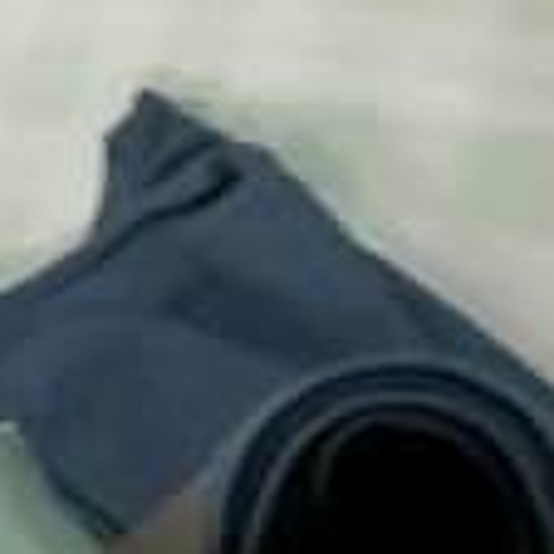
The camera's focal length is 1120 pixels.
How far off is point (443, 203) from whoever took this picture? 427 mm.
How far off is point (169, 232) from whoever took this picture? 475 mm.
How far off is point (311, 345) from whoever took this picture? 431 mm.
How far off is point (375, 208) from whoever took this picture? 440 mm.
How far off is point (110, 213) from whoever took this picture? 496 mm.
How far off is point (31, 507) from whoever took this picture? 490 mm.
